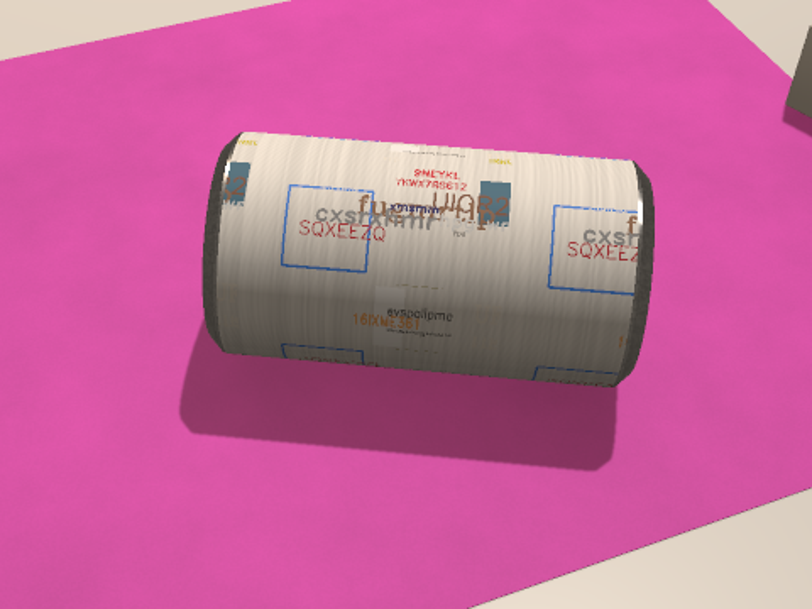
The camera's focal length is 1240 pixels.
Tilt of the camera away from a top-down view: 44 deg
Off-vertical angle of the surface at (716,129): 90 deg
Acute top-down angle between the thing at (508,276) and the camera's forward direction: 88 deg
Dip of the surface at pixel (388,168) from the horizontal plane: 1 deg
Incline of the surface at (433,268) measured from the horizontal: 50 deg
